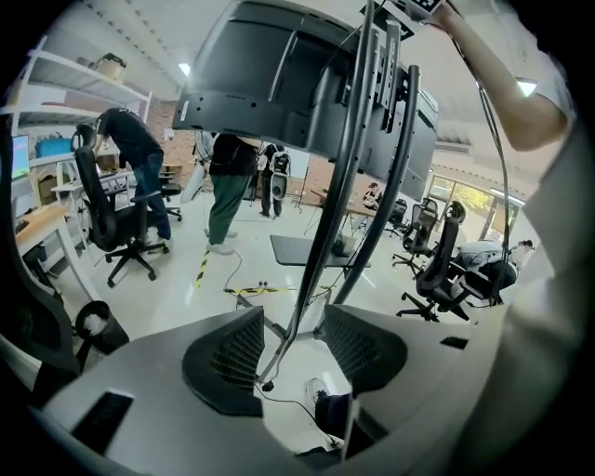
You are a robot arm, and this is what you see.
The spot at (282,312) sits 0.95 m from the camera.
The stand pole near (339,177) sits 0.35 m from the camera.
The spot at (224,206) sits 1.18 m from the camera.
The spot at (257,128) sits 0.32 m from the camera.
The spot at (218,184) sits 1.08 m from the camera.
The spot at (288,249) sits 0.58 m from the camera.
